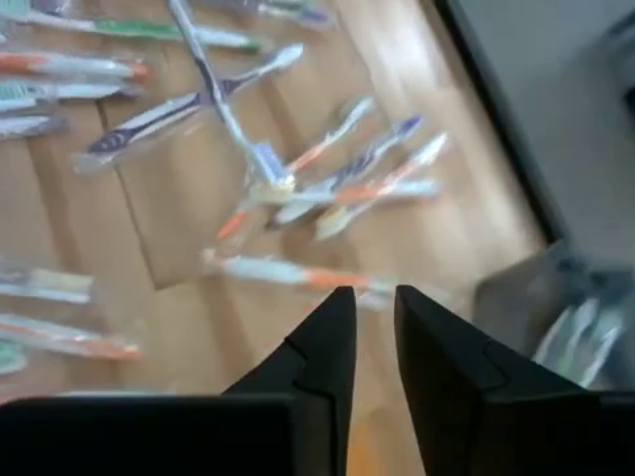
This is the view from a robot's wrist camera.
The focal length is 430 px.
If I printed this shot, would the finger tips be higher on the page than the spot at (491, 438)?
Yes
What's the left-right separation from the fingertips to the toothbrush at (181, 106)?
Left: 12 cm
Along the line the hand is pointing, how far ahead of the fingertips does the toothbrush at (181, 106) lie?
Around 22 cm
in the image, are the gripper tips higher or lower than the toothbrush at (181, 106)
Lower
